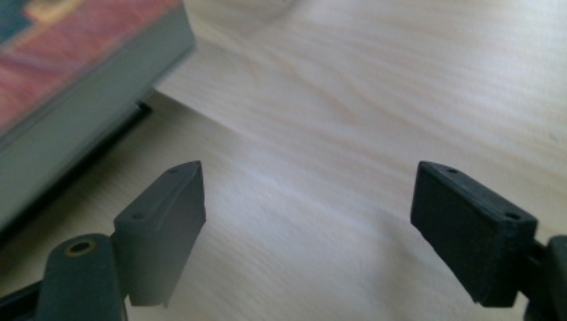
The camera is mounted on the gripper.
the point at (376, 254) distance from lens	4.4in
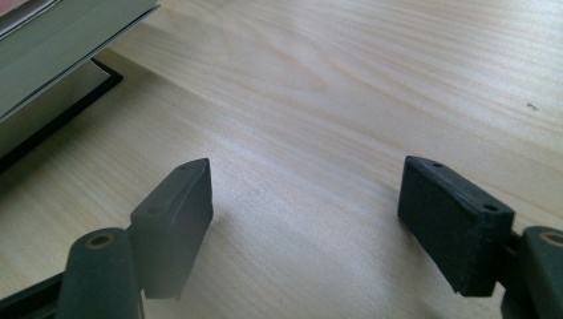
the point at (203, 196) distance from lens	3.3in
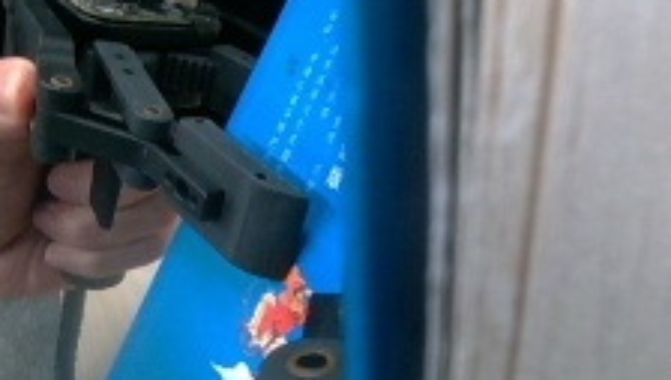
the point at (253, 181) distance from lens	5.7in
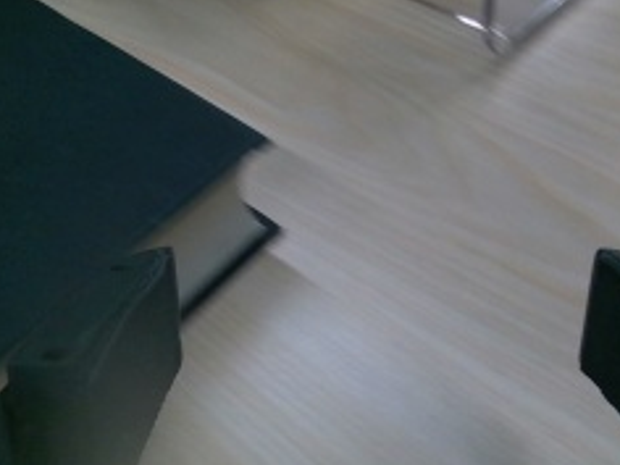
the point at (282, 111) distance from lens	8.0in
